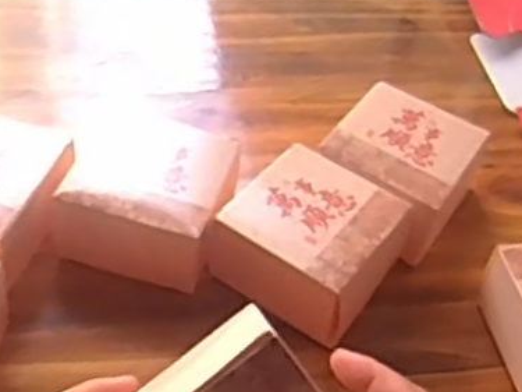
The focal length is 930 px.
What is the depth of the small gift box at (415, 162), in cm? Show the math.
Edges: (488, 132), (403, 261)
Physical span ≈ 10.1 cm
Span in pixels = √((488 − 403)² + (261 − 132)²) = 154 px
Depth = focal length × physical span ÷ span in pixels = 930 × 10.1 ÷ 154 = 61.0 cm
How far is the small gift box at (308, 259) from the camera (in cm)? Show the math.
Edges: (237, 192), (378, 285)
Physical span ≈ 10.1 cm
Span in pixels = √((378 − 237)² + (285 − 192)²) = 169 px
Depth = focal length × physical span ÷ span in pixels = 930 × 10.1 ÷ 169 = 55.6 cm
